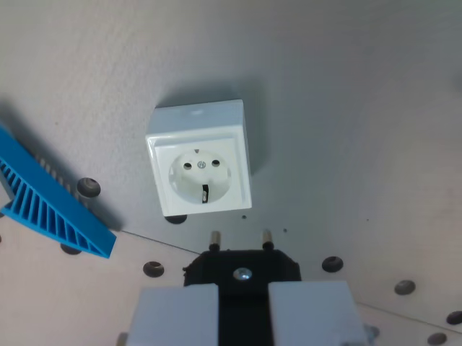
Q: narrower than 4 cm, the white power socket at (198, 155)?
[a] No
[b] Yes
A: [a]
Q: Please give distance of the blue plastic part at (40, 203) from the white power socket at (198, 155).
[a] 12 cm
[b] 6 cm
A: [a]
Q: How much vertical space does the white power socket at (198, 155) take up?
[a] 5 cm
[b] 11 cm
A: [a]
